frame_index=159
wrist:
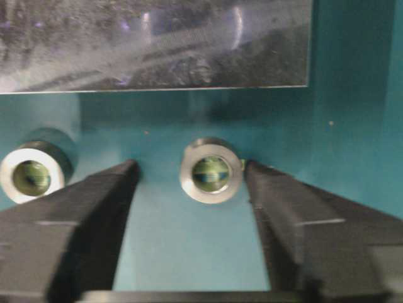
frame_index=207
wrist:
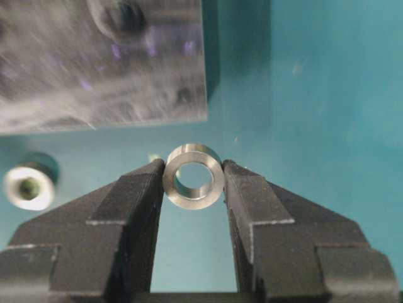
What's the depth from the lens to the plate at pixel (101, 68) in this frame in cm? 20.0
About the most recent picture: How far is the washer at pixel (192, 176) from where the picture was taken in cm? 24.7
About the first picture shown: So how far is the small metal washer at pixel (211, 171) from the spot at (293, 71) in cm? 5.6
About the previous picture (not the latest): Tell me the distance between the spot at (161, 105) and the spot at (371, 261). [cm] 10.5
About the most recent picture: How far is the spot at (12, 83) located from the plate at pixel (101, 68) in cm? 4.4
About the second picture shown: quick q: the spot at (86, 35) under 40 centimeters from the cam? Yep
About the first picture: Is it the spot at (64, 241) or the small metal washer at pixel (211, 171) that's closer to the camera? spot at (64, 241)
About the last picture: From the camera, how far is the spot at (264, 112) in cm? 23.6
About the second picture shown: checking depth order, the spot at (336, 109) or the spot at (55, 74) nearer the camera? spot at (55, 74)
